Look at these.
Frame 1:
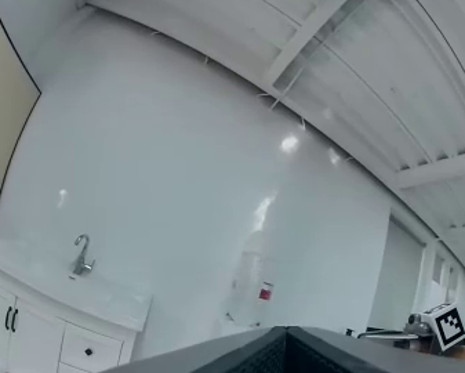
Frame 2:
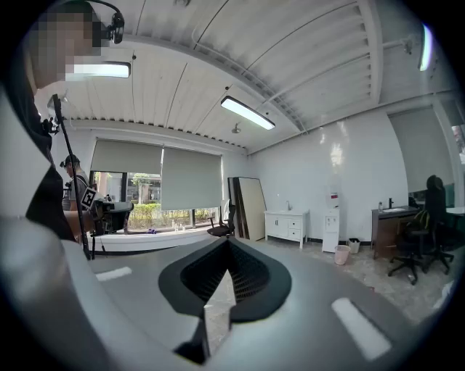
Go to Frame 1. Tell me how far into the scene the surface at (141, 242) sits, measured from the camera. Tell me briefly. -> Estimated at 138 centimetres.
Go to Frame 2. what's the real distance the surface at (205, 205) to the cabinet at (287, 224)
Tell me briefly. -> It comes to 212 centimetres.
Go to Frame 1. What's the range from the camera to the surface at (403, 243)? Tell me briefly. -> About 238 centimetres.
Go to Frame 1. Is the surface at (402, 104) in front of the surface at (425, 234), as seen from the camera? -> yes
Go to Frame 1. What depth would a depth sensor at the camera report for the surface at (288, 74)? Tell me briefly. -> The camera is 179 centimetres from the surface at (288, 74).
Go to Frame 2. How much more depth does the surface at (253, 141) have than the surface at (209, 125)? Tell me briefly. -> 86 centimetres farther.
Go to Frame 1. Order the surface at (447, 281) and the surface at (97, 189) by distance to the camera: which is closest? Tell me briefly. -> I'd say the surface at (97, 189).
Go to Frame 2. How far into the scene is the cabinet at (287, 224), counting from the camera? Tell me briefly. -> 224 centimetres or so.
